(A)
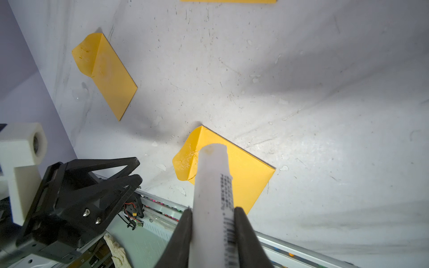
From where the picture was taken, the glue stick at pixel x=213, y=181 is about 9cm away.
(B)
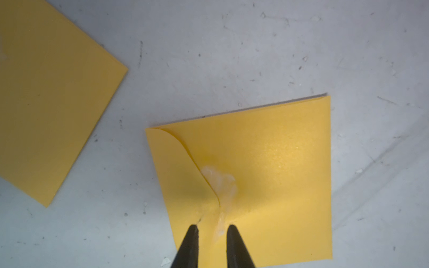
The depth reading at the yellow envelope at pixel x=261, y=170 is 11cm.
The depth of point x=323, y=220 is 12cm.
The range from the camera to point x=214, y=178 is 12cm.
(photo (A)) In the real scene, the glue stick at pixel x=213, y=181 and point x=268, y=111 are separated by 11cm, point to point.
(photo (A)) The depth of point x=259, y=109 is 17cm.
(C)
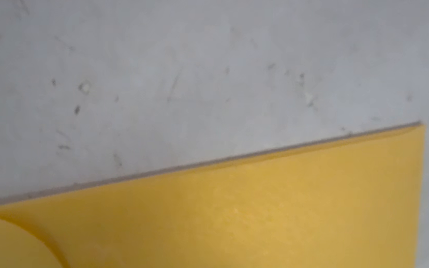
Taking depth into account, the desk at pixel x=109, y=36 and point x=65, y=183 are 3cm apart.
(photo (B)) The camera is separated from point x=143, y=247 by 13cm.
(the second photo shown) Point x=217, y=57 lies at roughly 10cm from the camera.
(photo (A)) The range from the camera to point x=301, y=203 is 18cm.
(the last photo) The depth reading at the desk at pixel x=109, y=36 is 7cm.
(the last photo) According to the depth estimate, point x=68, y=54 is 7cm from the camera.
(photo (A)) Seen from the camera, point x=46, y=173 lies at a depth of 19cm.
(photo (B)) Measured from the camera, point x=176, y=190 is 12cm away.
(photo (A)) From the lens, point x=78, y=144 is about 51cm away.
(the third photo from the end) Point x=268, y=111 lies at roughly 17cm from the camera.
